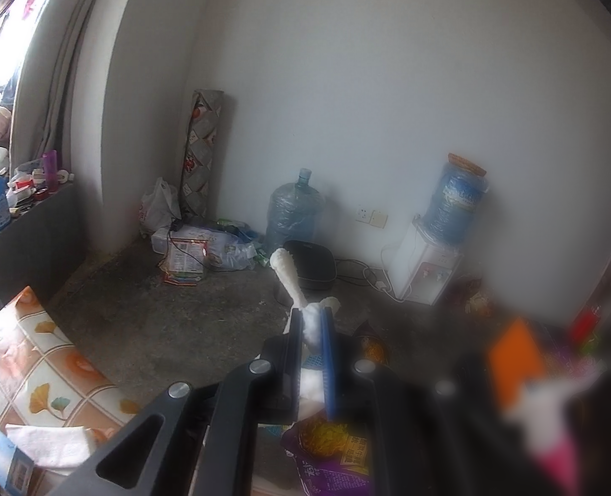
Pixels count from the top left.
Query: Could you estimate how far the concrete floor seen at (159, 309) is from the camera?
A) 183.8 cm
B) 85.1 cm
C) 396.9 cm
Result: B
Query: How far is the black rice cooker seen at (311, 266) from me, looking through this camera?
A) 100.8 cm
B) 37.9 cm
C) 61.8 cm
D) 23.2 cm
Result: A
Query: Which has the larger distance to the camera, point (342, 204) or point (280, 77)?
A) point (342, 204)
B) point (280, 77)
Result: A
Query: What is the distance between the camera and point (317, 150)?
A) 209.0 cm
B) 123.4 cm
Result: B
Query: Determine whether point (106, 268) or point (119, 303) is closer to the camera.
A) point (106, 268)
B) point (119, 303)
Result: B
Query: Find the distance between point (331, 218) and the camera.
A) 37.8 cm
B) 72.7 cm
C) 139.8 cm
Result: C
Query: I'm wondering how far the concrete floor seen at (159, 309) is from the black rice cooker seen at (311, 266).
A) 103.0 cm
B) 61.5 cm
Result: B
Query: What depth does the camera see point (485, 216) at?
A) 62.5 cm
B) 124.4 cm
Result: B
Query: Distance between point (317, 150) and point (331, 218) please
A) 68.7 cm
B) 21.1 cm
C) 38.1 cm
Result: C
